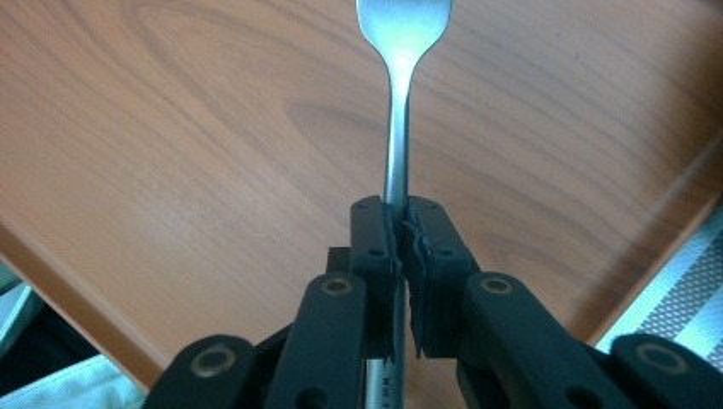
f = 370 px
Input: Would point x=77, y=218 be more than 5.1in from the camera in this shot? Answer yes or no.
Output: Yes.
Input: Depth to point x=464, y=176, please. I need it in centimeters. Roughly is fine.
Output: It's about 15cm away.
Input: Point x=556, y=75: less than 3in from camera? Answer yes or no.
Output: No.
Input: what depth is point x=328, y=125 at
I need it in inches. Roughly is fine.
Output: It's 6in away.
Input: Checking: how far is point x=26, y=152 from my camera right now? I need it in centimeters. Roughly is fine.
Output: Roughly 20cm.
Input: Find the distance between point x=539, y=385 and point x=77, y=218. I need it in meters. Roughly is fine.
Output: That's roughly 0.23m.
